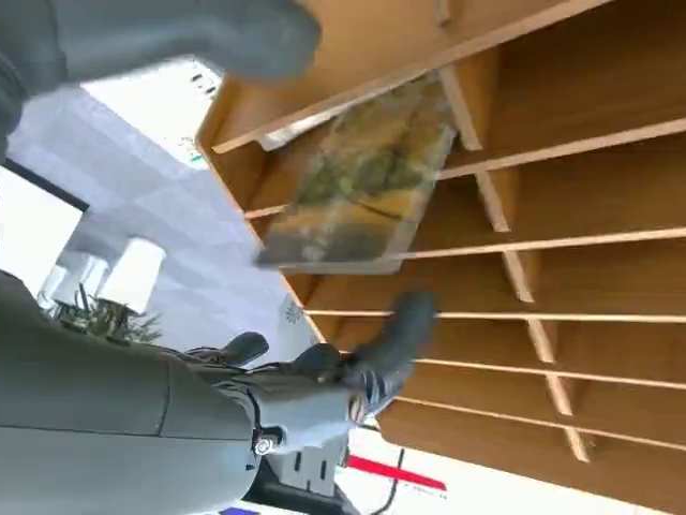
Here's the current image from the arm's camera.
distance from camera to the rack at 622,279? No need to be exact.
5 in

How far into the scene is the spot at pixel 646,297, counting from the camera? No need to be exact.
5 in

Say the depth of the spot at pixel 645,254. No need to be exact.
5 in

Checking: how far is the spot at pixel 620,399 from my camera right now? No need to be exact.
6 in

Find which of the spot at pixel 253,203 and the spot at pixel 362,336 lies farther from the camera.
The spot at pixel 362,336

